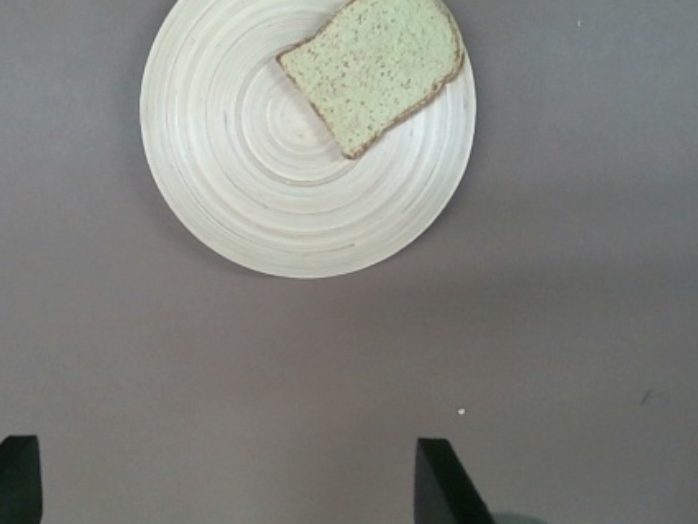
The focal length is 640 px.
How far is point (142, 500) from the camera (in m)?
0.676
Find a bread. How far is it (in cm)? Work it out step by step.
Location: (381, 59)
Edge pixels: (314, 109), (446, 8)
Apparent span = sqrt((446 - 314)^2 + (109 - 8)^2) = 166 px
Real span ≈ 14.1 cm
Distance from the camera = focal length * real span / apparent span = 640 * 14.1 / 166 = 54.4 cm
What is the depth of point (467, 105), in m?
0.564
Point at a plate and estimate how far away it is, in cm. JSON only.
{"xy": [250, 170], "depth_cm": 61.0}
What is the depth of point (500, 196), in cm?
62.1
